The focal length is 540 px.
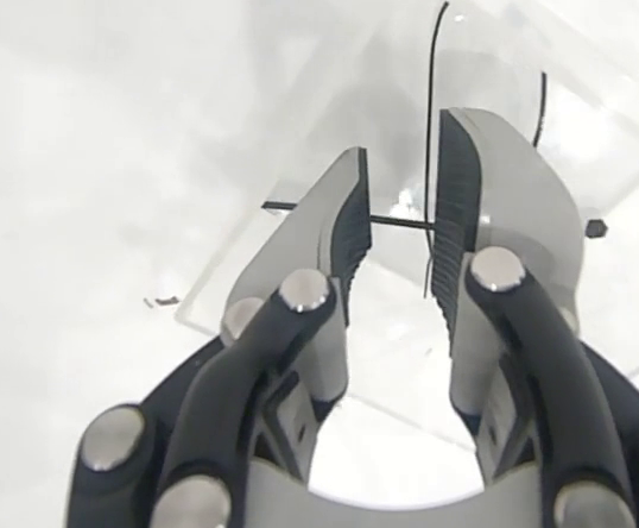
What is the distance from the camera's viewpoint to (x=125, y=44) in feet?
0.414

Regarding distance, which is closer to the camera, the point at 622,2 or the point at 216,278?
the point at 622,2

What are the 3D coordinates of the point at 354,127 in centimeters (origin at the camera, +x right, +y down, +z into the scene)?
(0.9, -3.5, 13.1)

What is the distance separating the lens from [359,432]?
227mm

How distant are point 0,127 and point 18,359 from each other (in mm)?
106

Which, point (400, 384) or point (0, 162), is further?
point (400, 384)

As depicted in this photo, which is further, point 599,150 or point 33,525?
point 33,525

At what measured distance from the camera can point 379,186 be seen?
0.466ft

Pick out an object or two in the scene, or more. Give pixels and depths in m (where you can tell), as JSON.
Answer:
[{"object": "small dark knob", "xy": [598, 228], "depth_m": 0.135}, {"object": "zip tie", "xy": [402, 224]}]

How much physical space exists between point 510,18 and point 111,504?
0.354 feet

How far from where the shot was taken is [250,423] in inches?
3.05

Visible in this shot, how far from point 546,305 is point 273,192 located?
88 millimetres

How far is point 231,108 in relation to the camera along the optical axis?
0.133 metres

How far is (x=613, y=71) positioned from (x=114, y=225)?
0.476 feet

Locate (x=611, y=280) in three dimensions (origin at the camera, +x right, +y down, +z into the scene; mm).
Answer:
(87, 5, 151)

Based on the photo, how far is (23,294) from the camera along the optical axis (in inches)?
7.85

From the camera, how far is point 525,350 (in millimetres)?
77

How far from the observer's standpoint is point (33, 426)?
26.0 centimetres
